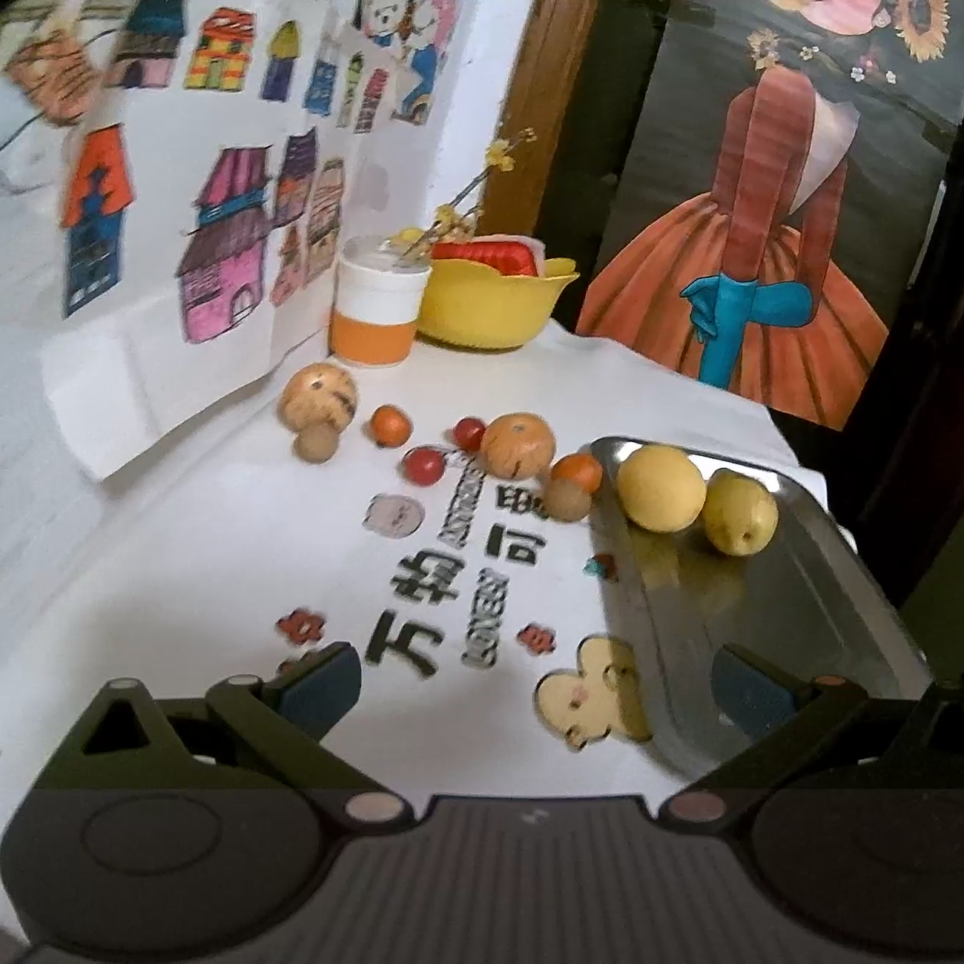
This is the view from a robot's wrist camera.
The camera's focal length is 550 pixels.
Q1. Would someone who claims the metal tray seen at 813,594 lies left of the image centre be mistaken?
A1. Yes

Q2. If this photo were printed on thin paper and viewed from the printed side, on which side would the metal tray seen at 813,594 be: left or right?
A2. Right

